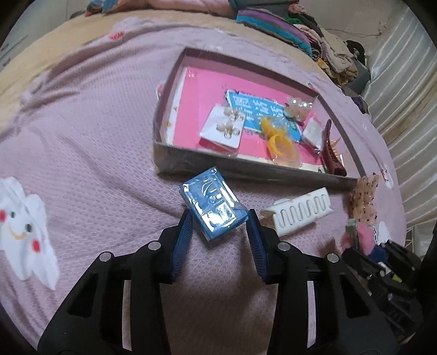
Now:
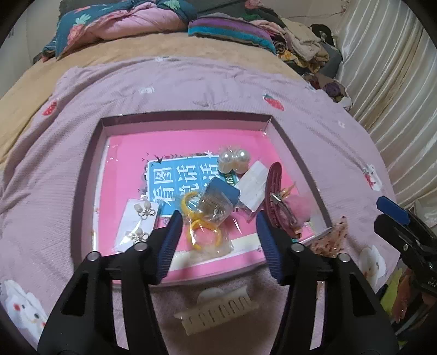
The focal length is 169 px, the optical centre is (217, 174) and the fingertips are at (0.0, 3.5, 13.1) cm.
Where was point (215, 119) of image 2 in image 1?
[279, 81]
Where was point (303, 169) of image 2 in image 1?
[342, 135]
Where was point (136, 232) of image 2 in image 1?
[227, 126]
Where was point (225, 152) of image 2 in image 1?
[292, 100]
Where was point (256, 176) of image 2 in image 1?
[313, 125]
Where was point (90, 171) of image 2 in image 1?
[174, 79]
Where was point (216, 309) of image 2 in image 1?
[305, 204]
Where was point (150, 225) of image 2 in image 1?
[239, 126]
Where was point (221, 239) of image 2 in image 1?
[296, 155]
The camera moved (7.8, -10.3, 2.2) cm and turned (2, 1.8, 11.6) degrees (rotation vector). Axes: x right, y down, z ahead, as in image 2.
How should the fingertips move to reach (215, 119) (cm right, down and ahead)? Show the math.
Same point in image 1: (279, 81)
Lens distortion: too large to triangulate
Depth ≈ 27.2 cm
Right of the camera ≈ -0.3 cm
Down from the camera ≈ -9.2 cm
Offset = (right, down, depth) - fingertips = (-0.3, -9.2, 27.2) - (0.0, 3.5, 13.1) = (-0.3, -12.7, 14.1) cm
If I closed now, would that point be between the fingertips? no
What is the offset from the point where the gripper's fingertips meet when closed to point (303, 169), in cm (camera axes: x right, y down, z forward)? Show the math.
Same point in image 1: (342, 135)
Lens distortion: too large to triangulate
Depth ≈ 23.6 cm
Right of the camera ≈ 13.1 cm
Down from the camera ≈ -0.7 cm
Offset = (right, down, depth) - fingertips = (13.1, -0.7, 23.6) - (0.0, 3.5, 13.1) = (13.1, -4.2, 10.5) cm
If I closed now, would that point be between the fingertips? no
